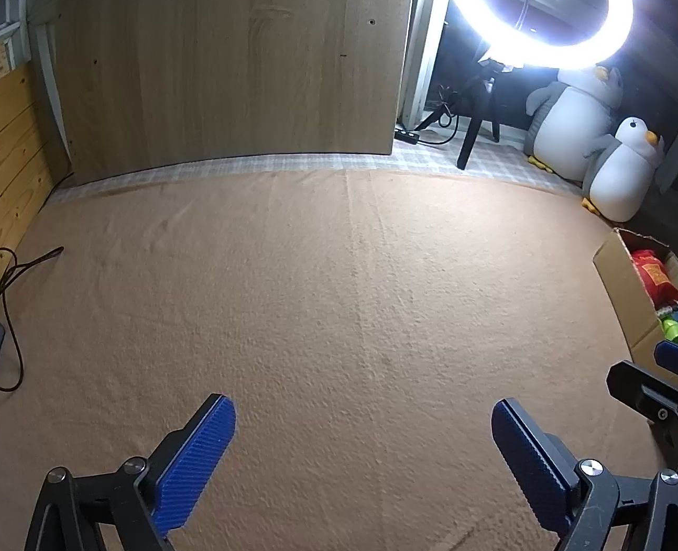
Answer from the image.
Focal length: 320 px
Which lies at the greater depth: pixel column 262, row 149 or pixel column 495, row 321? pixel column 262, row 149
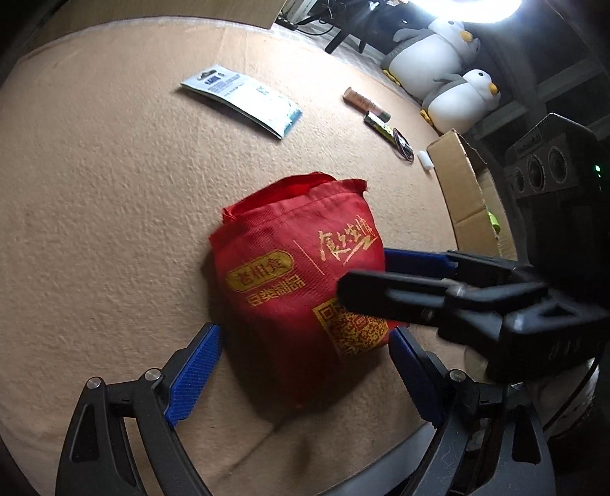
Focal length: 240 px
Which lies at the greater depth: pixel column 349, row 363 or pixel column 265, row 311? pixel column 349, row 363
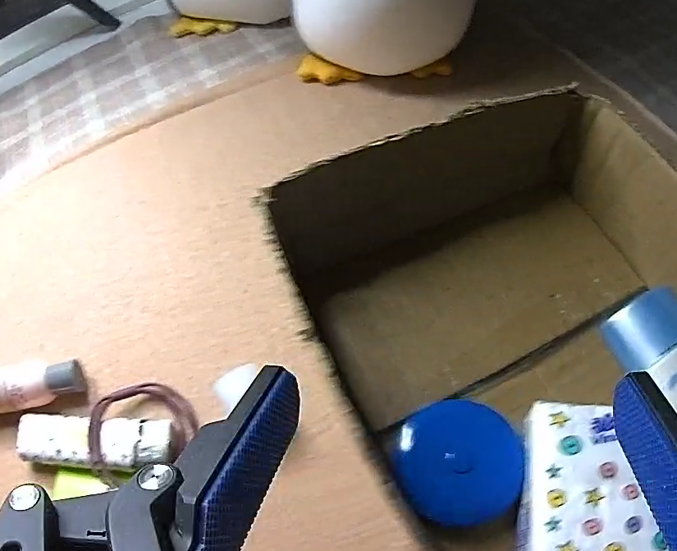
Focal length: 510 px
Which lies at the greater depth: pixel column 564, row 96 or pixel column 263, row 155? pixel column 263, row 155
